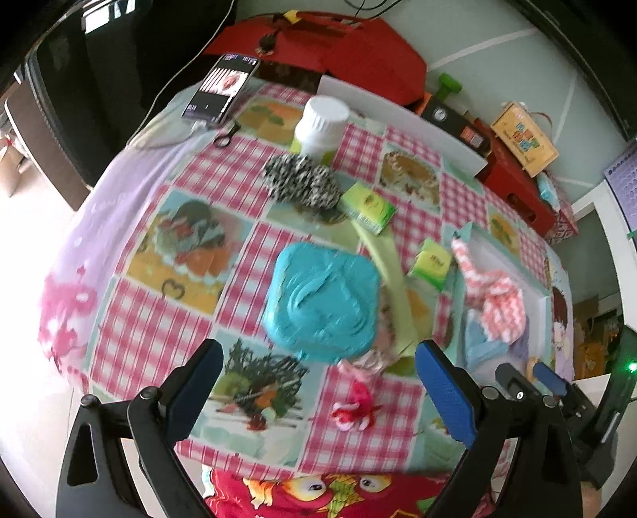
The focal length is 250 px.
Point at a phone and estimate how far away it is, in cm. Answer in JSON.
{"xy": [221, 87], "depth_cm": 29.1}
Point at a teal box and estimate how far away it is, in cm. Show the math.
Pixel: (322, 302)
Opposite edges: (311, 362), (336, 248)
Span in the image = √((336 − 311)² + (362 − 248)²) = 117 px
True span ≈ 8.5 cm
Depth = focal length × true span ÷ span in the image = 250 × 8.5 ÷ 117 = 18.2 cm
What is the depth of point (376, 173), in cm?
34.4
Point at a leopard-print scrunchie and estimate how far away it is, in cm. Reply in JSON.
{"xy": [302, 185], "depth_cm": 27.0}
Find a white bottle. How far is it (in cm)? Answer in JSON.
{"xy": [320, 123], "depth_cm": 22.6}
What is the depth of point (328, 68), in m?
0.37
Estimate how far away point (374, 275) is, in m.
0.18
